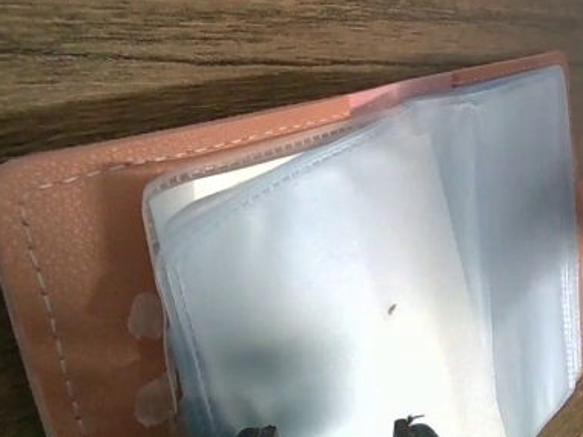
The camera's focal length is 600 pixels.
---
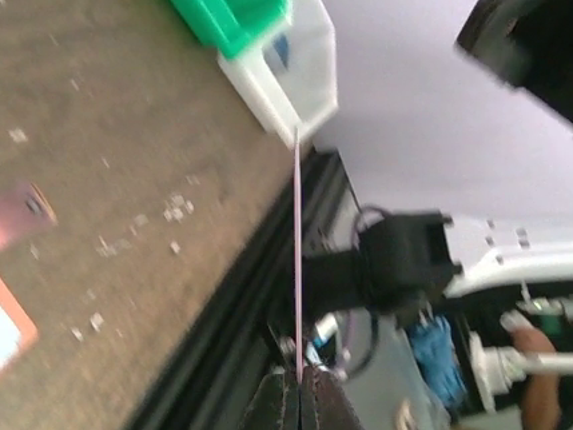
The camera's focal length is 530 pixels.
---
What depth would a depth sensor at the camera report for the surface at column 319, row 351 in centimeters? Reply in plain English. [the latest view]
Approximately 53.4 centimeters.
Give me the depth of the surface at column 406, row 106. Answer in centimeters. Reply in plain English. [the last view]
73.2 centimeters or so.
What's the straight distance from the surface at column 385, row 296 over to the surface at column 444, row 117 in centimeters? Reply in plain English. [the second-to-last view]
Close to 4.0 centimeters.
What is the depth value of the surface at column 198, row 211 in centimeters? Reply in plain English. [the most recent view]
40.4 centimeters or so.
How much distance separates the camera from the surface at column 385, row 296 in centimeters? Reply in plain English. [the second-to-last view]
Its depth is about 11.2 centimeters.
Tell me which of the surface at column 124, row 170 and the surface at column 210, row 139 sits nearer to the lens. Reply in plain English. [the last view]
It's the surface at column 124, row 170.
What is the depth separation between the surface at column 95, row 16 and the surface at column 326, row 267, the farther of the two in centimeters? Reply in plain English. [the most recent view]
About 15.2 centimeters.
